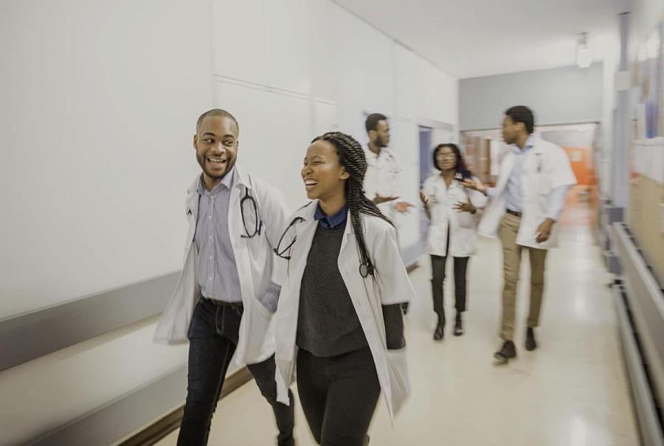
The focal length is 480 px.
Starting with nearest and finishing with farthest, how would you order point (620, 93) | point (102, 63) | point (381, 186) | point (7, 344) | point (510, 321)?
point (7, 344) < point (102, 63) < point (510, 321) < point (381, 186) < point (620, 93)

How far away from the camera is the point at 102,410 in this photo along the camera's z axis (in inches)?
101

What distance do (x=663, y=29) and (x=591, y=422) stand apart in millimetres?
2219

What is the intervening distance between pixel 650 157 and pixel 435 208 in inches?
69.7

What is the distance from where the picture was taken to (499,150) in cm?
1574

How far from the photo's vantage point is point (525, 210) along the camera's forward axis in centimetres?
366

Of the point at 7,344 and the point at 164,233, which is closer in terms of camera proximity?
the point at 7,344

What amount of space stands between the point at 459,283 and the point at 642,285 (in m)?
1.98

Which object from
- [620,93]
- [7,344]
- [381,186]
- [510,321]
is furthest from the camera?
[620,93]

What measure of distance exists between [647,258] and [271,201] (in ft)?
7.70

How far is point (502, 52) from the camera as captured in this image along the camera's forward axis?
8.11 metres

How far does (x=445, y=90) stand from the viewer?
957 cm

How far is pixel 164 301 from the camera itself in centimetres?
293

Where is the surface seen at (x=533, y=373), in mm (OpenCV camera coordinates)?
(1478, 1103, 3541)

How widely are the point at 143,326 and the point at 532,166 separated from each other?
2.95 meters

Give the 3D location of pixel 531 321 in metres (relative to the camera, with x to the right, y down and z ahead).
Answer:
(1.64, 0.81, 3.98)

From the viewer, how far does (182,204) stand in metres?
3.10

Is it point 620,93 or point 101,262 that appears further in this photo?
point 620,93

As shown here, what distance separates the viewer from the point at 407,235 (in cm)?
729

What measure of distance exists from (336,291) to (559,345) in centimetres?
310

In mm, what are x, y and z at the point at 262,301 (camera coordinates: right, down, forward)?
(-307, 344, 2127)

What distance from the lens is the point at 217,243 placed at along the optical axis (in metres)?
2.18

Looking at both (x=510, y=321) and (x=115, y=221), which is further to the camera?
(x=510, y=321)
